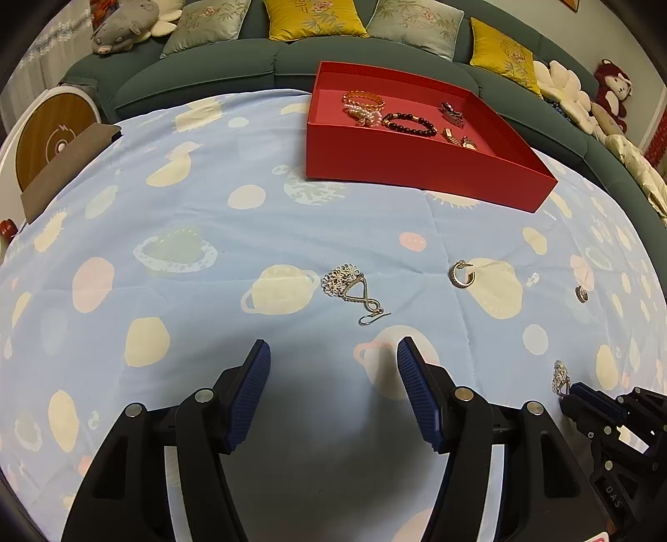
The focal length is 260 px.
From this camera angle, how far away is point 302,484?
0.092 meters

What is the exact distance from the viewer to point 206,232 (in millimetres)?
160

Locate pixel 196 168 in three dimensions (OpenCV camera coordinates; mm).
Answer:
(-119, -97, 185)

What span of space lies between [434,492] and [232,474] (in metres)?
0.101

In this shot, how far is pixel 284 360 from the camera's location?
0.123 m

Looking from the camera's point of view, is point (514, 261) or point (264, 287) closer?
point (264, 287)

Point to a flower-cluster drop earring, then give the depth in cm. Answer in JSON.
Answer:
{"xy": [350, 288], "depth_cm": 14.7}

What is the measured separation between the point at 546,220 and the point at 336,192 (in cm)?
23.1

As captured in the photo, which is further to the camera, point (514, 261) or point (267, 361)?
point (514, 261)

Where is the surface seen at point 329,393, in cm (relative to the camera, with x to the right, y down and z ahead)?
(-0.3, 5.5, 11.6)

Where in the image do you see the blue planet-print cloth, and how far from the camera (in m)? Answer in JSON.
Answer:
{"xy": [209, 234], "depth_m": 0.159}

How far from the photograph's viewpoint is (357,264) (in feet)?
0.511

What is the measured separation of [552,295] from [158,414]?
0.260 meters

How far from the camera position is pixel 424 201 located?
0.625 ft

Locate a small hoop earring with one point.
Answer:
[463, 273]

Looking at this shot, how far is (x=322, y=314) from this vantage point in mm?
138

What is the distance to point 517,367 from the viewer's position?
127 mm

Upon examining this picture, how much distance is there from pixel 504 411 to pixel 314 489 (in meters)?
0.090

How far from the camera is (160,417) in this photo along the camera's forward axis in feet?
0.215

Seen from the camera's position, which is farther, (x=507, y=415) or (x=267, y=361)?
(x=267, y=361)
